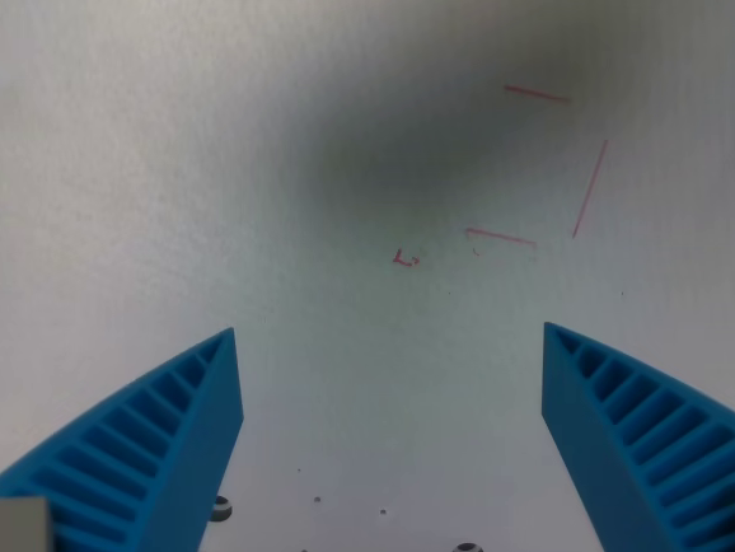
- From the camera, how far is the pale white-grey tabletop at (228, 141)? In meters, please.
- 0.338m
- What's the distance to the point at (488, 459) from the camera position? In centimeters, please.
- 41.2cm
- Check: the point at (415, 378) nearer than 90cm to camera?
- Yes
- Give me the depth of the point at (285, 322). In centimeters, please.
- 37.6cm
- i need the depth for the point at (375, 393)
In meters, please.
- 0.394m
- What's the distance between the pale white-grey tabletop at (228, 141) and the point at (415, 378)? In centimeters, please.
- 14.9cm
